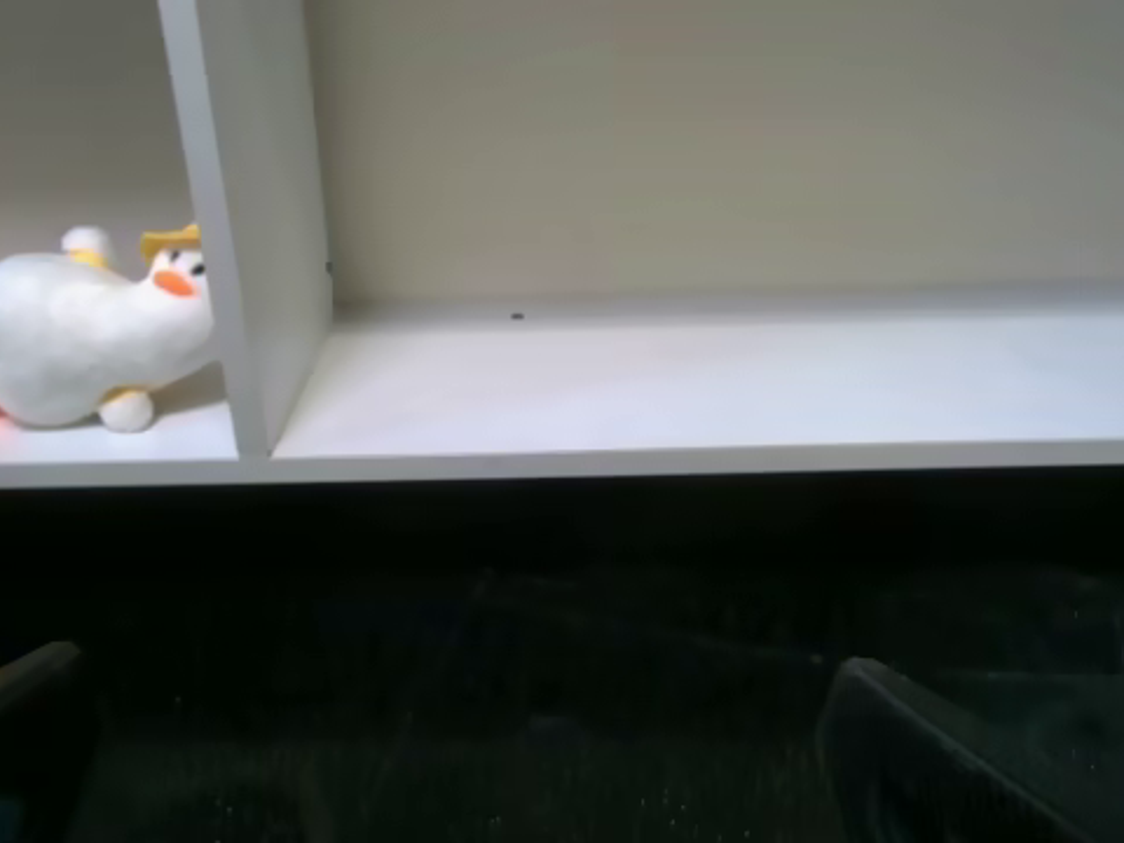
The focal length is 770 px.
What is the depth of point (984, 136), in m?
0.449
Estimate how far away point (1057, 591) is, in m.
0.359
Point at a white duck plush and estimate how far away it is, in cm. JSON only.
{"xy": [80, 336], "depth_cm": 33.1}
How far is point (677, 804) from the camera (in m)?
0.275
